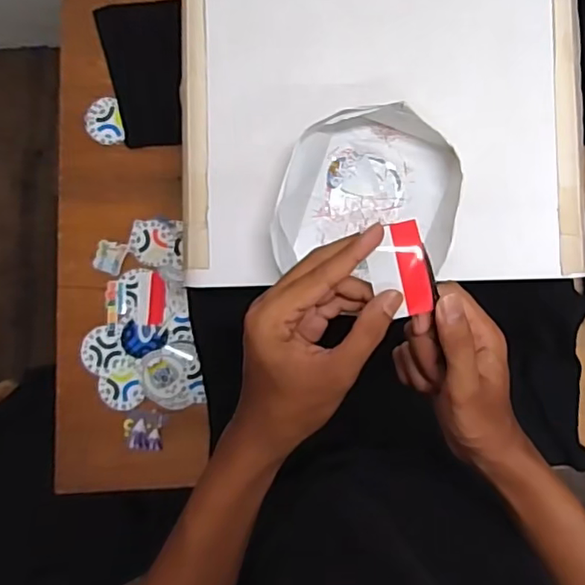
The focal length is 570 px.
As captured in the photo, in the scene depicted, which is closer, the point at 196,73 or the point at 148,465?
the point at 196,73

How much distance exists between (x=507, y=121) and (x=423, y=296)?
27.2 centimetres

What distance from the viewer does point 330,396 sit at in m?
0.361

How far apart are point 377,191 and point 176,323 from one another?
324 millimetres

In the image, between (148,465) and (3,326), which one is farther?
(3,326)

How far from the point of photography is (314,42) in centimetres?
56.9

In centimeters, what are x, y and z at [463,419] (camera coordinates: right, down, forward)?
(11.4, 8.3, 36.3)

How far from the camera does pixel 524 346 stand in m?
0.668

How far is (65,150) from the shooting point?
0.766m

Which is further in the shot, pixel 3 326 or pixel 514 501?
pixel 3 326

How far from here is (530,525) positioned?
0.384 m

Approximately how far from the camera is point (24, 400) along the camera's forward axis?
4.495 ft

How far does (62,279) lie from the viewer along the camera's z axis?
0.759 meters

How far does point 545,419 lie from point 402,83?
17.11 inches

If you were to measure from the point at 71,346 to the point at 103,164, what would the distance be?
230 millimetres

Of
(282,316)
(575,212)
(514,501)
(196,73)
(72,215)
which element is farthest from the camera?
(72,215)

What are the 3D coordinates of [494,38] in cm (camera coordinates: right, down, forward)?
(20.4, -25.8, 53.4)

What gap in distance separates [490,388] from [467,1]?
402mm

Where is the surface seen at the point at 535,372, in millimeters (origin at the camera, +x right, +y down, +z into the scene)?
(301, 99, 666)

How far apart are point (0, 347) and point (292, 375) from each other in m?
1.448

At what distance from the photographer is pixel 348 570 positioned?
408mm

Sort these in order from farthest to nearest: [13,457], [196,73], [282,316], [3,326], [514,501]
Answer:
1. [3,326]
2. [13,457]
3. [196,73]
4. [514,501]
5. [282,316]

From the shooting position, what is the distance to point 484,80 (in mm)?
536
